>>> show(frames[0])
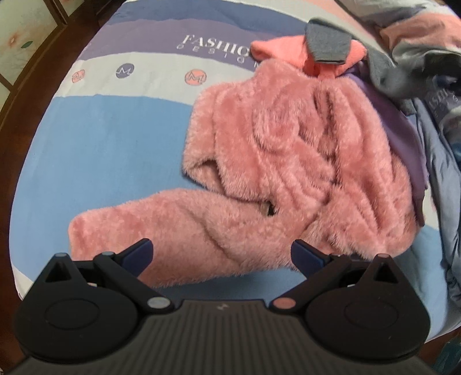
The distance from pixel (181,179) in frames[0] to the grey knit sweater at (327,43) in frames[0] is 34.3 cm.
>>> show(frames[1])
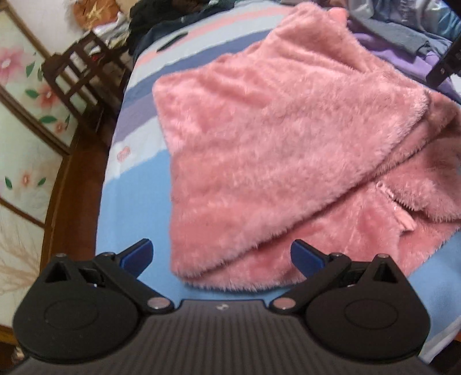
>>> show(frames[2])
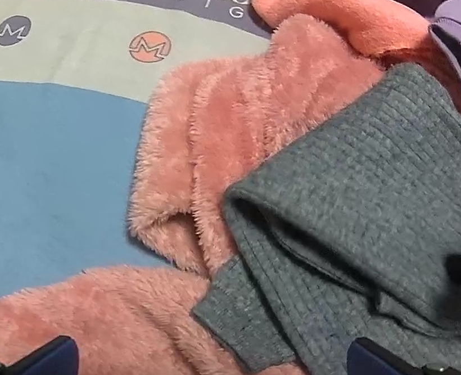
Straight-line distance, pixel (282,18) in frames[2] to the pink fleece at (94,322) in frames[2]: 31.1 cm.
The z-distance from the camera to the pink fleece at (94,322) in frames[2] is 27.6 cm.
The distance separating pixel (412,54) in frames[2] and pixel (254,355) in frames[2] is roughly 26.8 cm.
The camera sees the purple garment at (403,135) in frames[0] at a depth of 27.4 cm.
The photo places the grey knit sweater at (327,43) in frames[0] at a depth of 27.8 cm.
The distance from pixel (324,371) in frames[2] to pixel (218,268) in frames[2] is 9.6 cm.
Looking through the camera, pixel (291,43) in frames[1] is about 33.2 cm away.
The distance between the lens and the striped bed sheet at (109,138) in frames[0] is 31.7 cm.
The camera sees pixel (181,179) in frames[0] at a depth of 30.5 cm.
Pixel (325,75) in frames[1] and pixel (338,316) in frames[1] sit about 35.6 cm from each other.
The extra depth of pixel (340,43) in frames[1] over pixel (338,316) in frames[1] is 22.3 cm.
